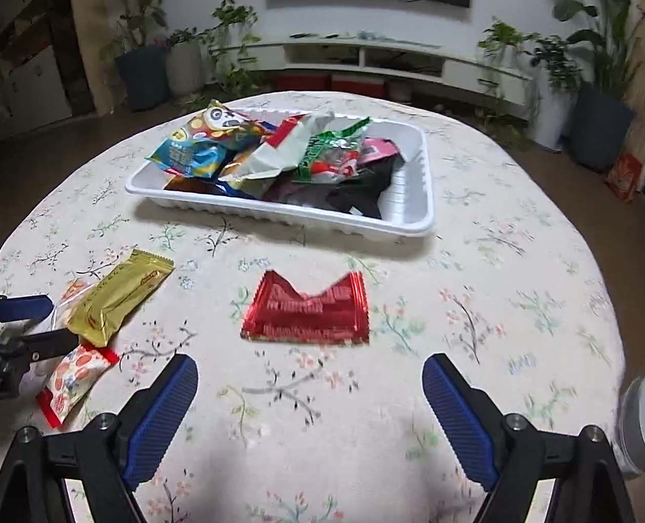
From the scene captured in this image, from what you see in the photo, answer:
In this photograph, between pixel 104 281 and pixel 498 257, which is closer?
pixel 104 281

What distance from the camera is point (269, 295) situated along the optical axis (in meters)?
0.18

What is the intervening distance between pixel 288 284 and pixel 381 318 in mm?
61

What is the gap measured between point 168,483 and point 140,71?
100.74 inches

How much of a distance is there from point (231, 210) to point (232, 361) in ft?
0.42

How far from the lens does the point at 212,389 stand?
0.512 feet

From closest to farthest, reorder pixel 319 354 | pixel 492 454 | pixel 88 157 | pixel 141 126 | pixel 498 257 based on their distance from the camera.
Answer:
pixel 492 454 < pixel 319 354 < pixel 498 257 < pixel 88 157 < pixel 141 126

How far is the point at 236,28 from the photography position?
5.150 feet

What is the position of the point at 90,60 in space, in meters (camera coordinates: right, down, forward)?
(-2.000, -1.803, 1.748)

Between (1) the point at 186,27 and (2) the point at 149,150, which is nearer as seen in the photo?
(2) the point at 149,150

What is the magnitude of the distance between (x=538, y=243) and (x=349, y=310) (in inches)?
7.80

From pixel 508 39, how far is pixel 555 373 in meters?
1.93

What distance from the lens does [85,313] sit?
0.16 m

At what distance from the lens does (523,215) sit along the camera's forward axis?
264mm

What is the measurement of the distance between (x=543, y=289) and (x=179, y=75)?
7.867 feet

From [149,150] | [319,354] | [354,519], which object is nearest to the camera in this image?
[354,519]

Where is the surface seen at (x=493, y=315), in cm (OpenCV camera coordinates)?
(11.6, 3.5, 18.8)

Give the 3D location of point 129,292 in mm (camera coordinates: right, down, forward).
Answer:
(-131, 20, 183)

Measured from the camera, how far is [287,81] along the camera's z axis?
185.2 cm

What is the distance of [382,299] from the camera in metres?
0.20

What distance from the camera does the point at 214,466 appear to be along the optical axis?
0.13m

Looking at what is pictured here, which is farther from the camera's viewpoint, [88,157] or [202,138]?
[88,157]

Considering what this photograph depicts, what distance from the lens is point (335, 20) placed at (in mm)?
1643
